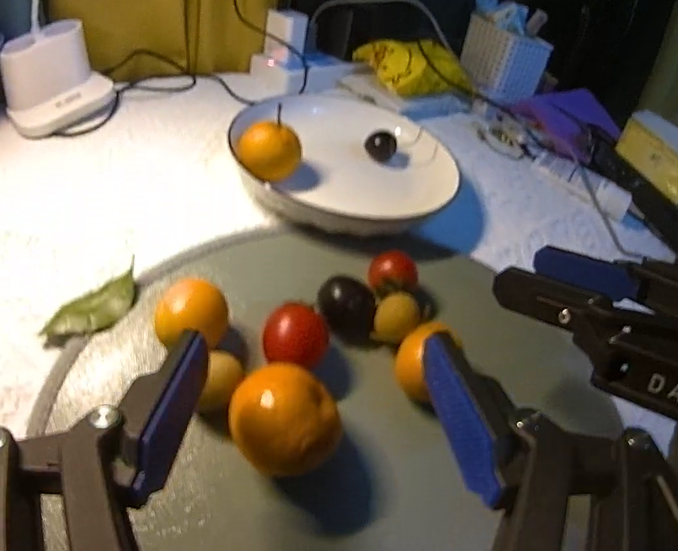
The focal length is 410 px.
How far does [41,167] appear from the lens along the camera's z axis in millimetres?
239

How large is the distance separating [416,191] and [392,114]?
0.092 metres

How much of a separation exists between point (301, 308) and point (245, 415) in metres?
0.062

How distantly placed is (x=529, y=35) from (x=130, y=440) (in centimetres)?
62.2

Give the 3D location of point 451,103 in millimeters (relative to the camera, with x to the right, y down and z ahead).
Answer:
(141, -206, 446)

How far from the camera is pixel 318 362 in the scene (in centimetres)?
18.0

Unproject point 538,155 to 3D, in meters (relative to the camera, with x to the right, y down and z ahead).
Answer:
(0.234, -0.134, 0.412)

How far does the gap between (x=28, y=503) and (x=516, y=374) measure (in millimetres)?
227

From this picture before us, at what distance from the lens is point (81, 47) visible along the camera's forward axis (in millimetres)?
280

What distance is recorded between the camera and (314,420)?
0.443 ft

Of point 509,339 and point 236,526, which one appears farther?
point 509,339

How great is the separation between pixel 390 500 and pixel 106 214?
230 millimetres

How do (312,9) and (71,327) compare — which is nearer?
(71,327)

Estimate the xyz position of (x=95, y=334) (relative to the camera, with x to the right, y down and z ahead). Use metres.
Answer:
(-0.118, 0.032, 0.169)

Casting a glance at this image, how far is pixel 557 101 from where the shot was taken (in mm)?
477

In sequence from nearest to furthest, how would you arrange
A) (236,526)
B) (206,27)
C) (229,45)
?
(236,526) → (206,27) → (229,45)

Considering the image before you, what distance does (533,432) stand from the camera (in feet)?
0.241

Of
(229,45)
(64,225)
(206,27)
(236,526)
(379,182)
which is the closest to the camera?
(236,526)

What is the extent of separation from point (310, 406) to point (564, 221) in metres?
0.319

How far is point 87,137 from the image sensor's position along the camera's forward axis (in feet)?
0.909

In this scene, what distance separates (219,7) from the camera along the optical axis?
35.0cm

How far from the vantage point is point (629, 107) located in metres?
0.762

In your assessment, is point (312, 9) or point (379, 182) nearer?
point (379, 182)
